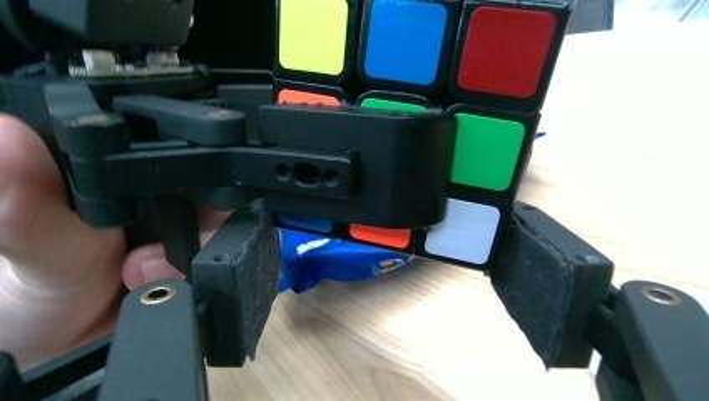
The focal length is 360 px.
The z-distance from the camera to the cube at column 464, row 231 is 8.5 centimeters.
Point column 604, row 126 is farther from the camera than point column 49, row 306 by 19.4 centimeters.
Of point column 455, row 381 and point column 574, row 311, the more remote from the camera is point column 455, row 381.
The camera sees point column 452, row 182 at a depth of 8.1 centimeters.
